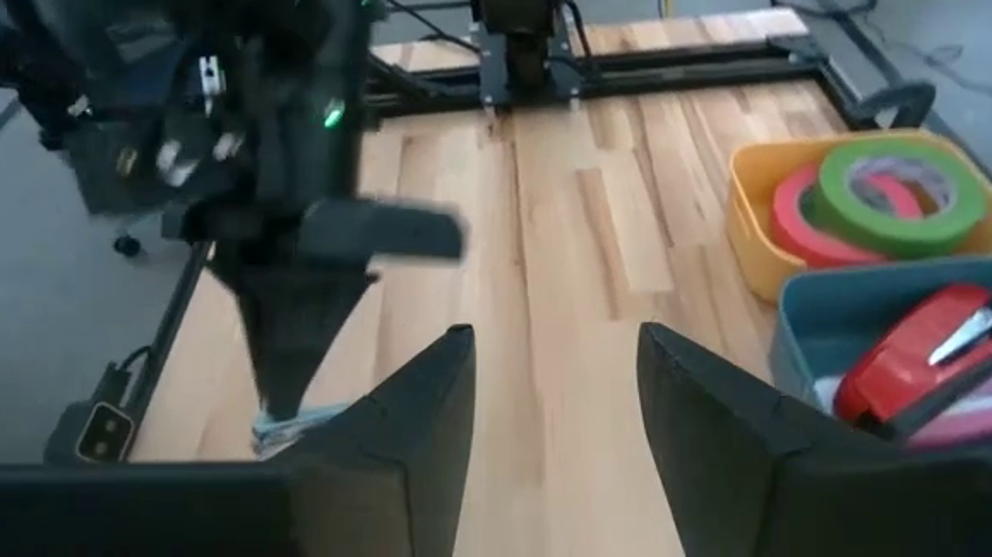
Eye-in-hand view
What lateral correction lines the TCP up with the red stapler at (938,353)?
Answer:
Roughly 28.0 cm to the right for the red stapler at (938,353).
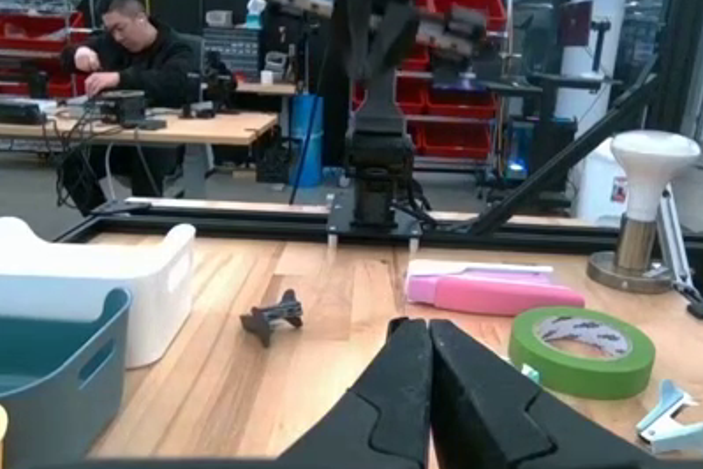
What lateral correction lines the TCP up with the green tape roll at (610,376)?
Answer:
Roughly 16.9 cm to the right for the green tape roll at (610,376).
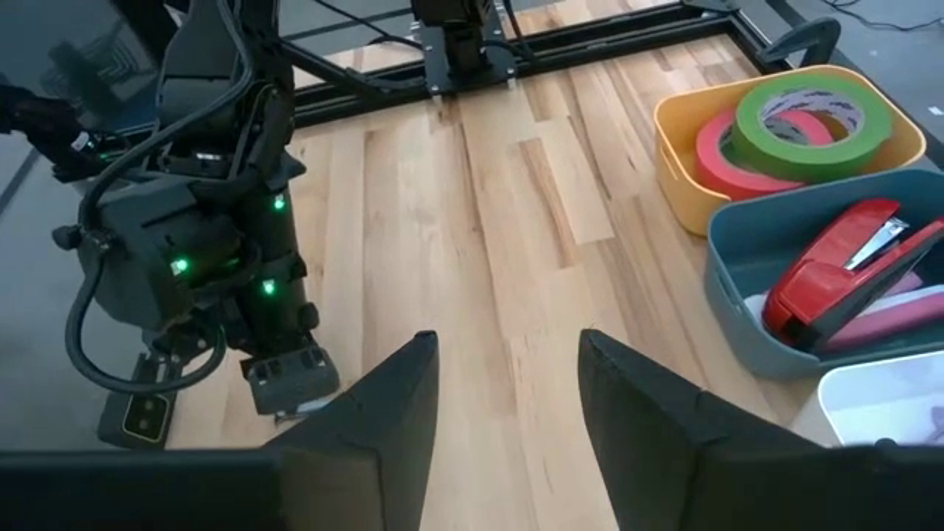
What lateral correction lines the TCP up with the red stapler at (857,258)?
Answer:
Roughly 28.8 cm to the right for the red stapler at (857,258).
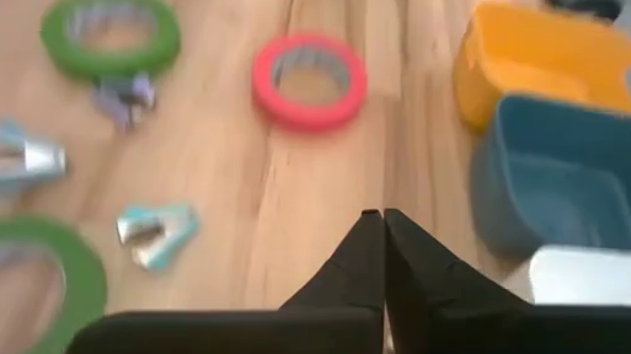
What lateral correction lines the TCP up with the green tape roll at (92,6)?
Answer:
Roughly 27.0 cm to the left for the green tape roll at (92,6).
